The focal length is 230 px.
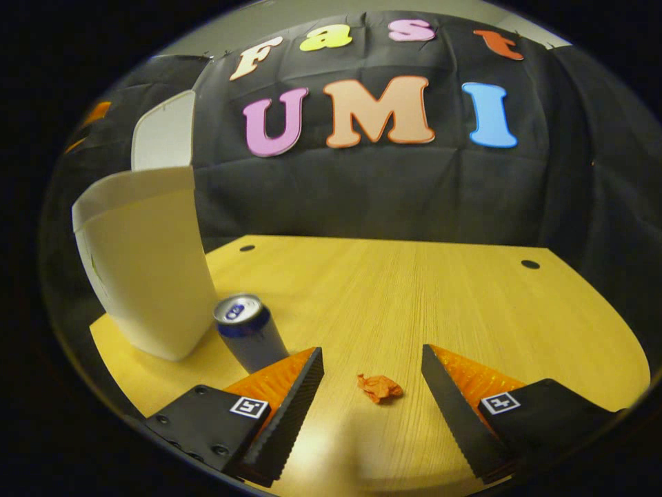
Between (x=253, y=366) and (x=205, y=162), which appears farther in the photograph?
(x=205, y=162)

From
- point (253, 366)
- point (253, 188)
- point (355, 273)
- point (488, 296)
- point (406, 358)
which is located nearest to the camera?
point (253, 366)

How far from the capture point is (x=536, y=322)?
25.3 centimetres

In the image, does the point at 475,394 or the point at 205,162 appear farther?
the point at 205,162

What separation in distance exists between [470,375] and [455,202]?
81.3 cm

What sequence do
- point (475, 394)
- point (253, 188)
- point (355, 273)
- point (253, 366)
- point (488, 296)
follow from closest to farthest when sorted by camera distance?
point (475, 394) → point (253, 366) → point (488, 296) → point (355, 273) → point (253, 188)

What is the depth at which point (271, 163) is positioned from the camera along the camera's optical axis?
3.002 feet

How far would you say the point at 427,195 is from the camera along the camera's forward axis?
2.534 feet

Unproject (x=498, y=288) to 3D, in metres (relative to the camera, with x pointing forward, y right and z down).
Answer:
(0.387, 0.361, 0.092)

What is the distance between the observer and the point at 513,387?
0.063m

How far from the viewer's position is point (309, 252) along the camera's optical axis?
723 mm

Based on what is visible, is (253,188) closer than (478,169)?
No

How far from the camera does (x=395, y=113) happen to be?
70.3 cm

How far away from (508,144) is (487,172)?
0.181 metres

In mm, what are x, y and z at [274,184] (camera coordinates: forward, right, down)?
(942, -253, -318)

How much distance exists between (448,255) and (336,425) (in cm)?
58.8

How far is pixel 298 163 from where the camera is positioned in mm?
880

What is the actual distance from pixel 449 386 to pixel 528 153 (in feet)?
3.270

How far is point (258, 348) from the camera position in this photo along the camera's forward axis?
199 millimetres

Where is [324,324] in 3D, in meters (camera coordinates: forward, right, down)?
(0.353, -0.013, 0.140)

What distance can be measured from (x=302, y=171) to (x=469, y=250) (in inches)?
28.16

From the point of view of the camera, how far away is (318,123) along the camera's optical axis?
80.1 centimetres

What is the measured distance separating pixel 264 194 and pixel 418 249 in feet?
2.308
